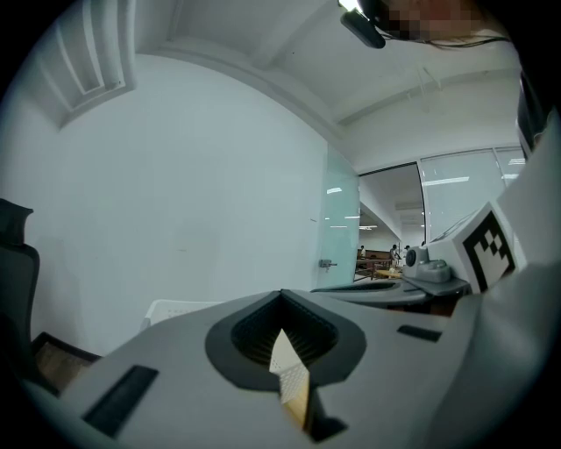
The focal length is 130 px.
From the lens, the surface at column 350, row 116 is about 182.0 cm away.
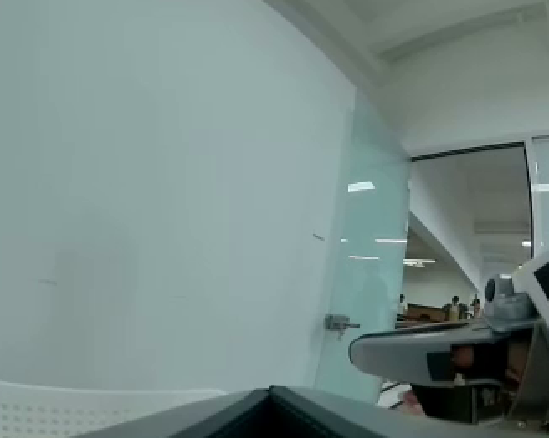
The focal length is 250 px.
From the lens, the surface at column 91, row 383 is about 55.9 cm away.
